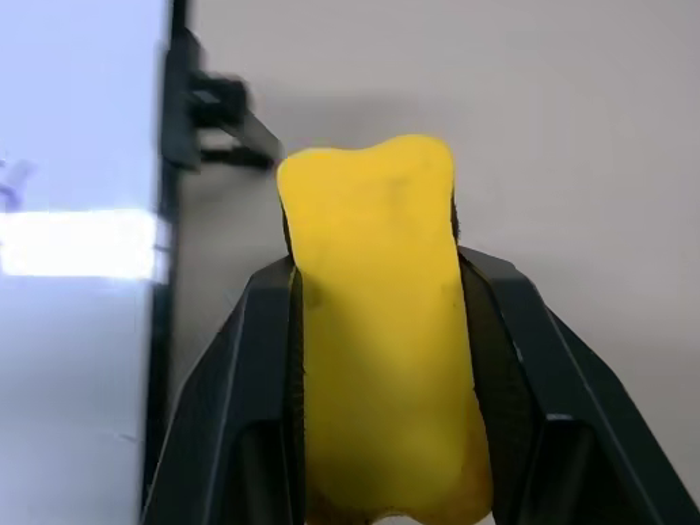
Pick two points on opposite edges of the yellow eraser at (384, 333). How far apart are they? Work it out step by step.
True size ≈ 6.4 cm
Edge pixels: (367, 149), (401, 515)
Size in pixels = √((401 - 367)² + (515 - 149)²) = 368 px
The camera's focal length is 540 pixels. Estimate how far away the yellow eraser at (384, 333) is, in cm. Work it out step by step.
Depth = focal length · true size / size in pixels = 540 · 6.4 / 368 = 9.4 cm
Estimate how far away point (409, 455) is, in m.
0.079
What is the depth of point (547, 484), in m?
0.065
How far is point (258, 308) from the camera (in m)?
0.076
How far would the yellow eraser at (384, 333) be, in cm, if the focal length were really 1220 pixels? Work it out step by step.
Depth = focal length · true size / size in pixels = 1220 · 6.4 / 368 = 21.2 cm
